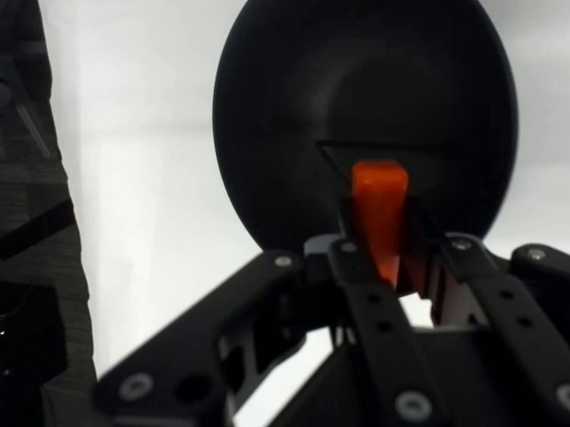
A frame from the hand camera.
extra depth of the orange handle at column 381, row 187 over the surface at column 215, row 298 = 0.050m.
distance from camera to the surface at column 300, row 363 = 0.355m.
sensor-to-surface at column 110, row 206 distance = 0.407m.
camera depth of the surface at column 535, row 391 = 0.066m.
